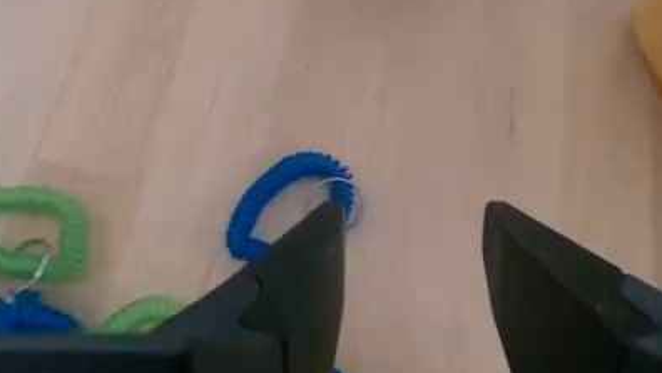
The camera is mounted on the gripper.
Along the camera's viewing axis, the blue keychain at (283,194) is 24.4 centimeters out.
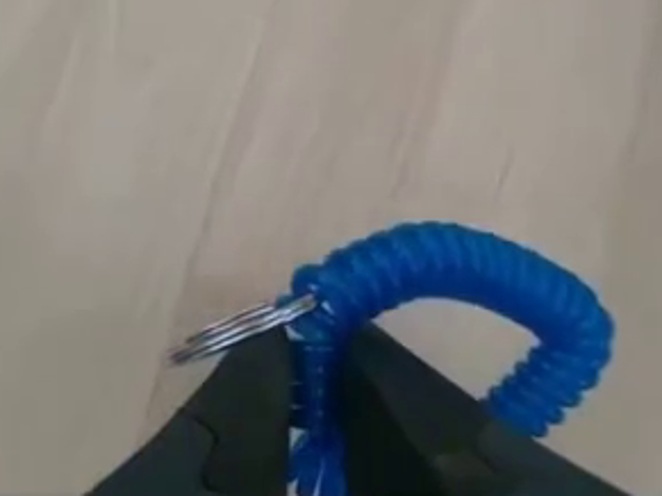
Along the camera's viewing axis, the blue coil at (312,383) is 10.3 centimeters out.
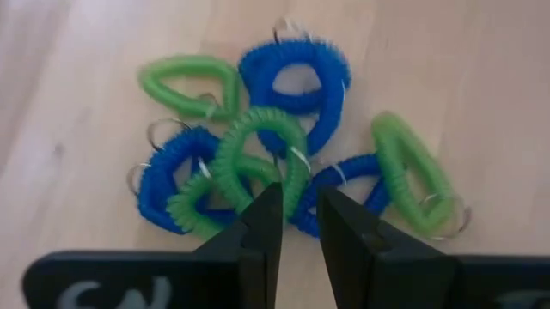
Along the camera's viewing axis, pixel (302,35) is 15.7 centimeters out.
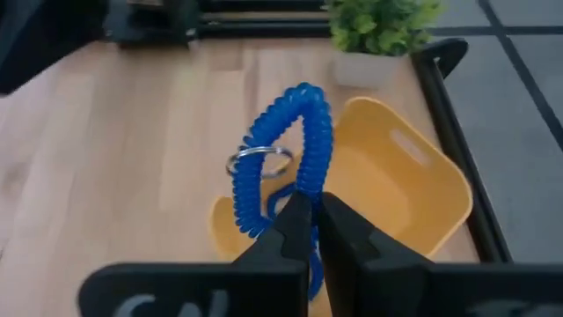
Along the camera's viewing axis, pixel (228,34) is 39.1 centimeters out.
